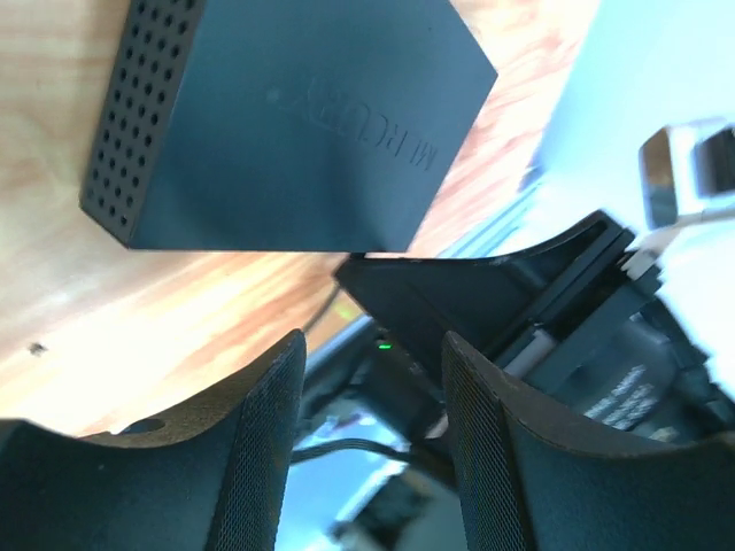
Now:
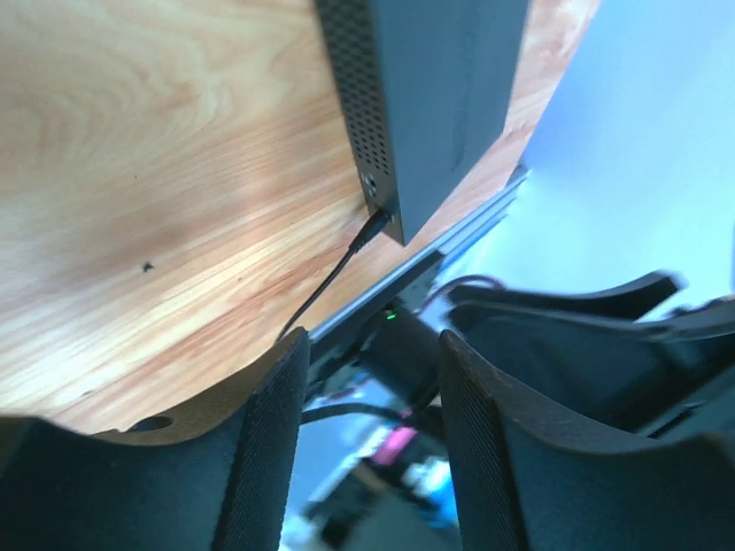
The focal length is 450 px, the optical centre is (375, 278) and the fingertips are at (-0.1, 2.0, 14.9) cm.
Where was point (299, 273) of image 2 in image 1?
[254, 321]
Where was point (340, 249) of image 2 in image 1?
[306, 289]
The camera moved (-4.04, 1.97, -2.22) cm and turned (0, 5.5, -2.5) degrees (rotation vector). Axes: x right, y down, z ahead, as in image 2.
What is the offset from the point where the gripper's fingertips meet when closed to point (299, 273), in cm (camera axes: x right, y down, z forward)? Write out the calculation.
Match in image 1: (254, 321)
Lens distortion: small
Without the rotation = (254, 321) rotated by (0, -5.5, 2.5) degrees = (204, 316)
Parallax in x = 204 − 299 = -95 px
Pixels from centre = 204 − 375 = -171 px
Depth = (focal length × move right − pixels from centre × move ahead) ÷ parallax = (450 × (-4.04) − (-171) × (-2.22)) ÷ (-95) = (-1818 − 379.62) ÷ (-95) = -2197.62 ÷ (-95) = 23.1 cm
Right of the camera = (x − centre x) × depth ÷ focal length = (299 − 375) × 23.1 ÷ 450 = -3.9 cm
Down from the camera = (y − centre y) × depth ÷ focal length = (273 − 278) × 23.1 ÷ 450 = -0.3 cm
From the fingertips = (right, down, depth) − fingertips = (-3.9, -0.3, 23.1) − (-0.1, 2.0, 14.9) = (-3.8, -2.3, 8.2) cm
Between the fingers? no
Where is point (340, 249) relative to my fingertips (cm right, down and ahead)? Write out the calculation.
Match in image 1: (306, 289)
Lens distortion: small
Without the rotation = (306, 289) rotated by (0, -5.5, 2.5) degrees = (261, 285)
Parallax in x = 261 − 340 = -79 px
Pixels from centre = 261 − 375 = -114 px
Depth = (focal length × move right − pixels from centre × move ahead) ÷ parallax = (450 × (-4.04) − (-114) × (-2.22)) ÷ (-79) = (-1818 − 253.08) ÷ (-79) = -2071.08 ÷ (-79) = 26.2 cm
Right of the camera = (x − centre x) × depth ÷ focal length = (340 − 375) × 26.2 ÷ 450 = -2.0 cm
Down from the camera = (y − centre y) × depth ÷ focal length = (249 − 278) × 26.2 ÷ 450 = -1.7 cm
From the fingertips = (right, down, depth) − fingertips = (-2.0, -1.7, 26.2) − (-0.1, 2.0, 14.9) = (-1.9, -3.7, 11.3) cm
Between the fingers? no
